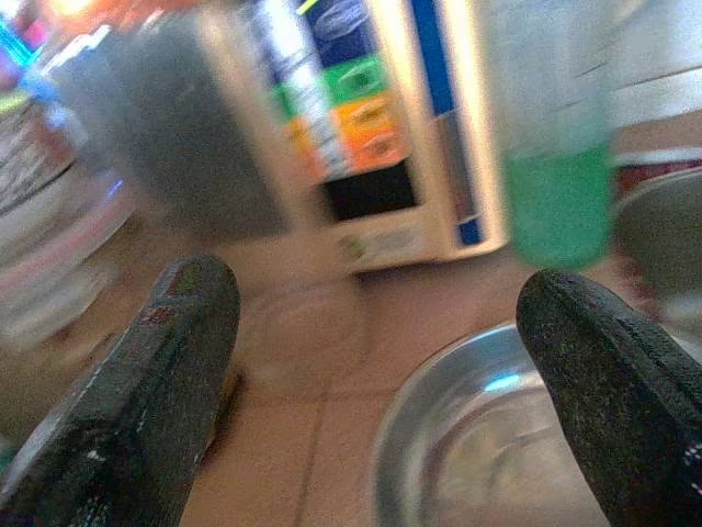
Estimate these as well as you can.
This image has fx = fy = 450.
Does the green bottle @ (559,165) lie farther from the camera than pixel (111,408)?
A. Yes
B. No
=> A
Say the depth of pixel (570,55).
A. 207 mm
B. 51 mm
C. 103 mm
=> A
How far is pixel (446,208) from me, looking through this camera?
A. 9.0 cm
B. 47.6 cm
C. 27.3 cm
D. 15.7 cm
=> C
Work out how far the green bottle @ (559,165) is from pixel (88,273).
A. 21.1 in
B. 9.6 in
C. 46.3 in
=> B
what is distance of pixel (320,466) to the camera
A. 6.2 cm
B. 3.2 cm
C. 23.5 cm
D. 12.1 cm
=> C
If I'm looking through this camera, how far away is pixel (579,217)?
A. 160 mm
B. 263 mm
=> B
